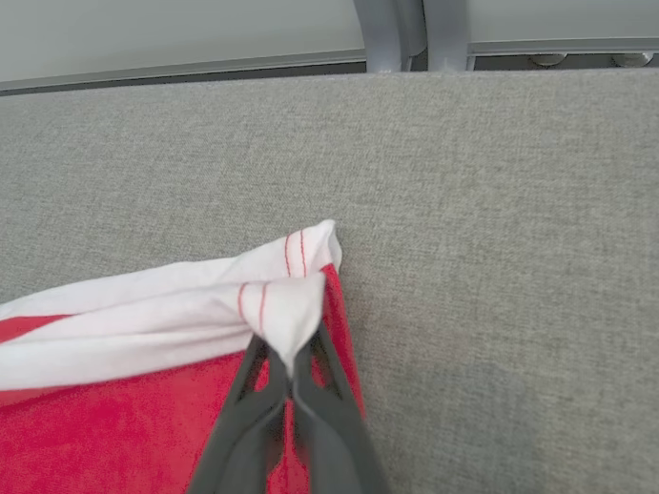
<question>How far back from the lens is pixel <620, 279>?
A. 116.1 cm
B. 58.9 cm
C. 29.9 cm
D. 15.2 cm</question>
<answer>D. 15.2 cm</answer>
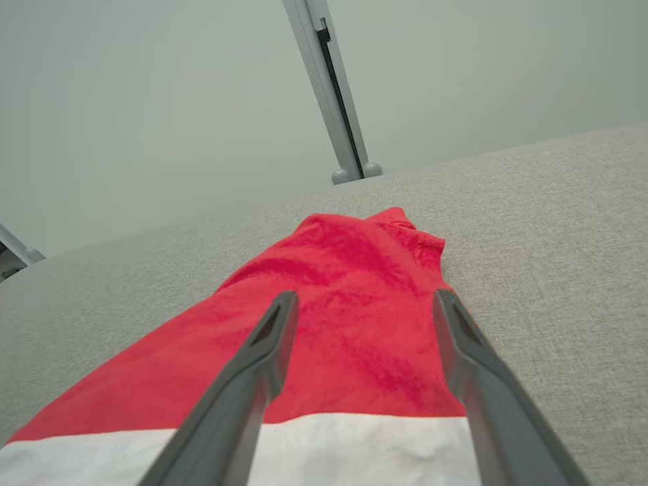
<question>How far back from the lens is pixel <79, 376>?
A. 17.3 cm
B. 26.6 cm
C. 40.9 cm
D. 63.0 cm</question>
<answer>B. 26.6 cm</answer>
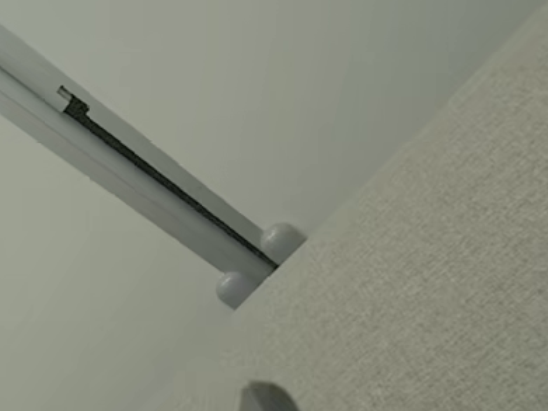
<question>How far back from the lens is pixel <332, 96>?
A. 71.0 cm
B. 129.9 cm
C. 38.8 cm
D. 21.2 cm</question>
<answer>A. 71.0 cm</answer>
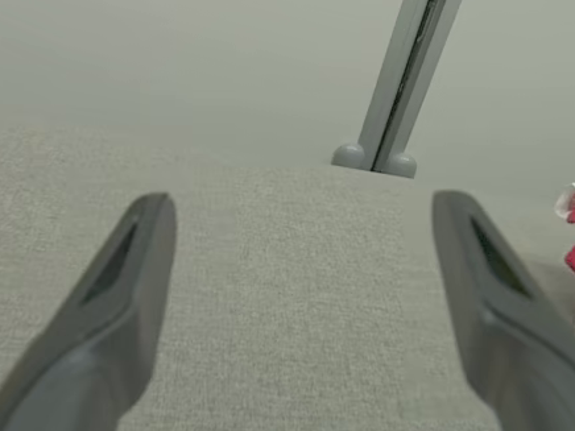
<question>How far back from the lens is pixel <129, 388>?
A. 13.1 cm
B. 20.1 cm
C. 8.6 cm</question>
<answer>C. 8.6 cm</answer>
